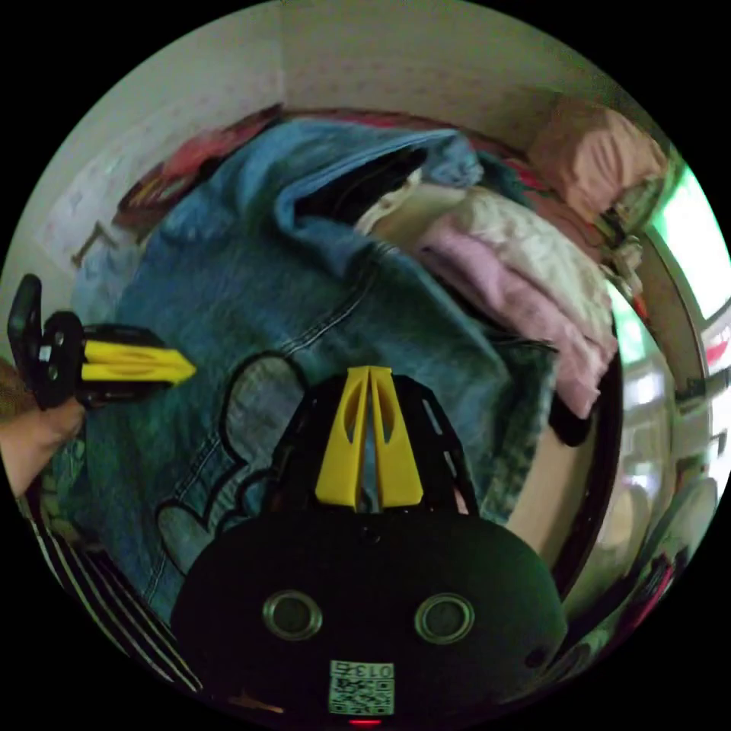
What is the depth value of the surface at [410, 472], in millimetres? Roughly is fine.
66

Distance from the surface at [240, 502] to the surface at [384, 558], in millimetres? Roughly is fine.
171

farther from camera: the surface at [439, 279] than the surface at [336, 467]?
Yes.

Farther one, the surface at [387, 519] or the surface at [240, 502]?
surface at [240, 502]

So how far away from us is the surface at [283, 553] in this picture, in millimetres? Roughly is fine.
40

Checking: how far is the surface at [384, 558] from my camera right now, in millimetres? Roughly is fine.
40

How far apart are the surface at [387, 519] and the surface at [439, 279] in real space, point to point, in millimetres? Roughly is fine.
264

